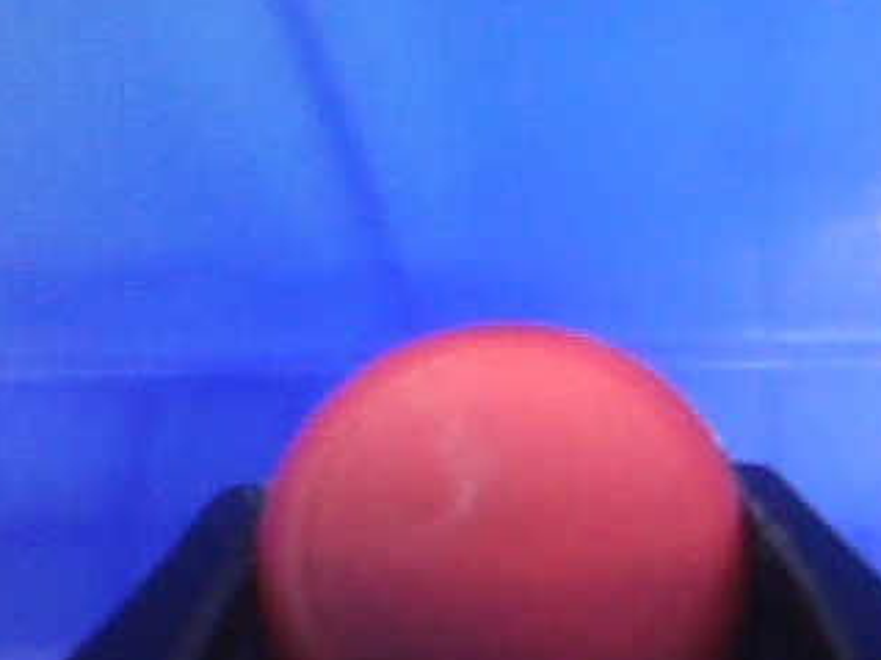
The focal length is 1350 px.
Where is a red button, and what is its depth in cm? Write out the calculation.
Position in the image: (498, 539)
Edges: (260, 571), (744, 571)
Apparent span = 744 - 260 = 484 px
Actual span ≈ 3.6 cm
Distance from the camera = focal length × actual span / apparent span = 1350 × 3.6 / 484 = 10.0 cm
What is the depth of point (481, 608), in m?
0.092
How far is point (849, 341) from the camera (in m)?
0.166
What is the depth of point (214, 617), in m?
0.090
